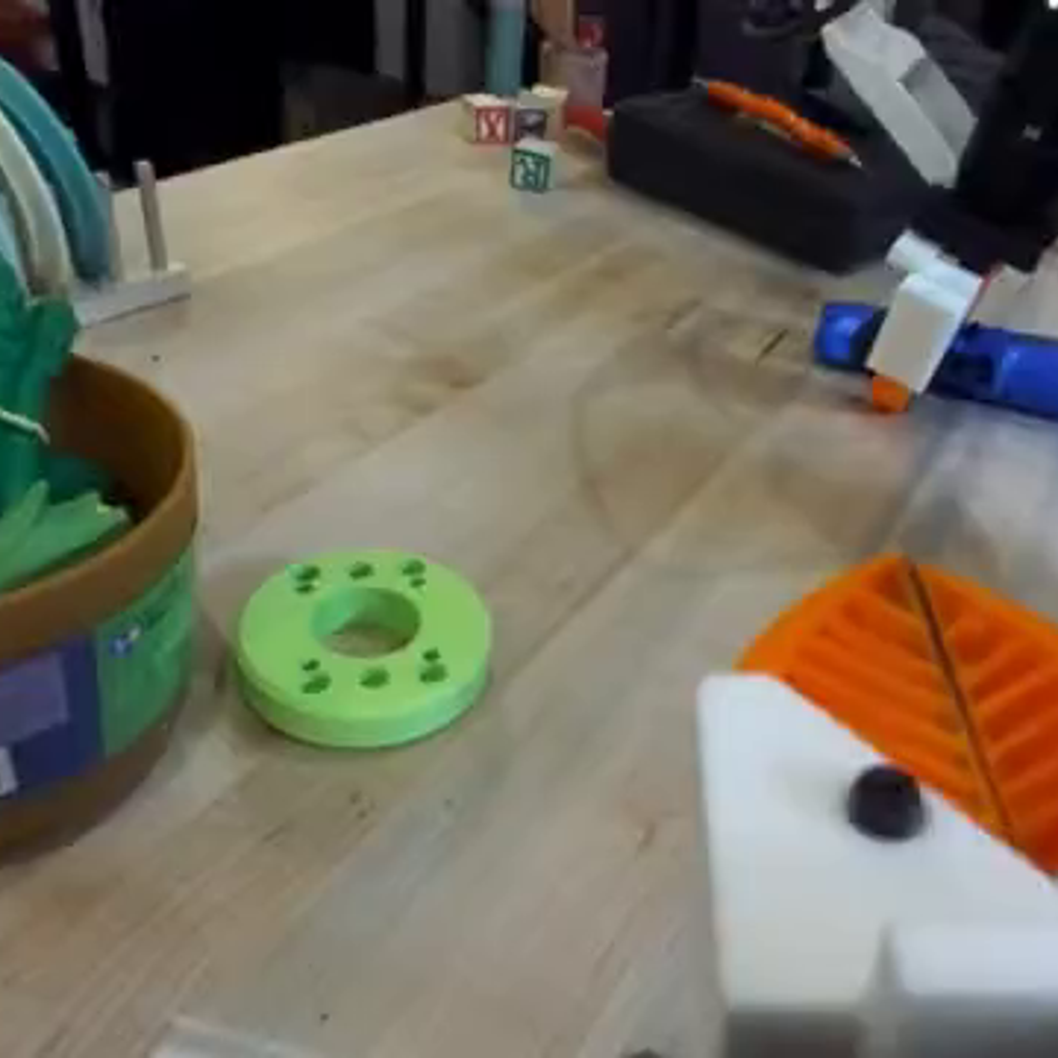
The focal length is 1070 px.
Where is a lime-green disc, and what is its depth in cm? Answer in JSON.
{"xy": [362, 630], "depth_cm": 39.9}
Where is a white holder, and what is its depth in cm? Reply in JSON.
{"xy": [142, 289], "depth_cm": 57.3}
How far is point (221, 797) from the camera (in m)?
0.33
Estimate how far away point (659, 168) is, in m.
0.83
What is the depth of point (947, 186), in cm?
53.4
